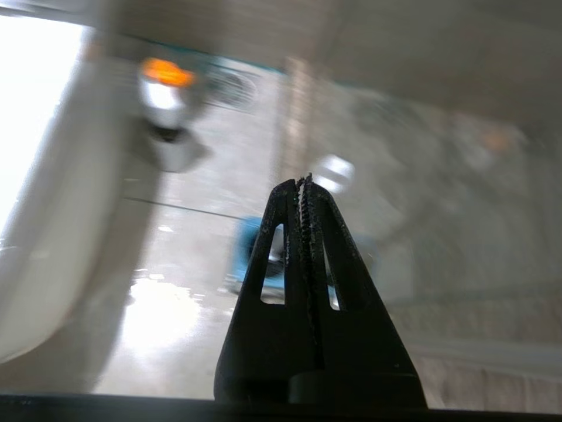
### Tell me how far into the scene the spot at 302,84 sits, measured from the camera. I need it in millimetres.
Approx. 816 millimetres

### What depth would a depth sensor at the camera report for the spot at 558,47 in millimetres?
Approx. 729 millimetres

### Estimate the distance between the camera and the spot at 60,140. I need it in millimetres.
Approx. 333 millimetres

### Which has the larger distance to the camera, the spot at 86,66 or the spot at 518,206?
The spot at 518,206

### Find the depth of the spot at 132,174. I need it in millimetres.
Approx. 721 millimetres

